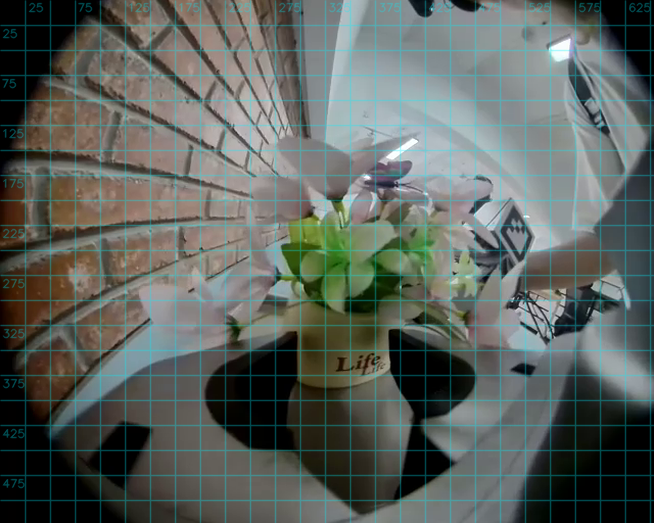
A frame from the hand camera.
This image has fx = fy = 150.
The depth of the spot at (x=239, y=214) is 33.0 cm.
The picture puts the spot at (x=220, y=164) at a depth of 21.8 cm.
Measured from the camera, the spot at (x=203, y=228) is 21.5 cm away.
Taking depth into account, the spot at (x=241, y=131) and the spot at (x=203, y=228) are 21.8 cm apart.
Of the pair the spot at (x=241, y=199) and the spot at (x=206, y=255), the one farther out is the spot at (x=241, y=199).
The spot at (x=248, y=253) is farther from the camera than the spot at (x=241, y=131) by 18.0 cm.
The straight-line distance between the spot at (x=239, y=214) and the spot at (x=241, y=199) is 3.8 cm.
